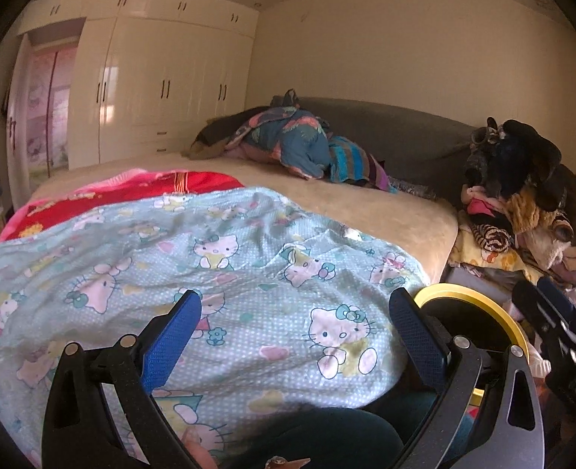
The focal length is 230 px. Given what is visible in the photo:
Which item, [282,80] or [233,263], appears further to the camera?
[282,80]

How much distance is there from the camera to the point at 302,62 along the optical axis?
6.933 feet

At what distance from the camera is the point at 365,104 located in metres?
1.70

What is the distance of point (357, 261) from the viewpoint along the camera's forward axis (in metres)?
0.45

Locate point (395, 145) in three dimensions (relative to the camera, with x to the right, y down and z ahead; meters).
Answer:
(0.811, -0.669, 1.514)

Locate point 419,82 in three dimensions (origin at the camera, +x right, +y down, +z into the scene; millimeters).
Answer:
(1102, -1266, 1392)

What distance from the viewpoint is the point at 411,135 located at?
1422mm

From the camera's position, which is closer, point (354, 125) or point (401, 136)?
point (401, 136)

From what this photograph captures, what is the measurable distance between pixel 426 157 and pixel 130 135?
2900 mm

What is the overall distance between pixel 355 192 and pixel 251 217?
2.174 ft

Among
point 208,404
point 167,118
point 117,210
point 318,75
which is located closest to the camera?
point 208,404

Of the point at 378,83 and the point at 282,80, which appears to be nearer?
the point at 378,83

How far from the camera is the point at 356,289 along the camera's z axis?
36.9 centimetres

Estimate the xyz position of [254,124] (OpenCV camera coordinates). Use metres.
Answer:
(-0.229, -0.730, 1.411)

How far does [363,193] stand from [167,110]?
8.071ft

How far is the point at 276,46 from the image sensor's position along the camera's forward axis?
2.27 m

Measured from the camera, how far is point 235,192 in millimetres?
692

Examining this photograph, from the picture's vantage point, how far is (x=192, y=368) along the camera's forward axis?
0.20 meters

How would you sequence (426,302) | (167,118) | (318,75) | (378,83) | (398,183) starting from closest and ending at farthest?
(426,302) → (398,183) → (378,83) → (318,75) → (167,118)

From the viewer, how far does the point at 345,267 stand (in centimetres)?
43.8

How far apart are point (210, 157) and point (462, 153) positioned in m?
1.79

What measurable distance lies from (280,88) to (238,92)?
71.1 centimetres

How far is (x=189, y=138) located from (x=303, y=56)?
67.96 inches
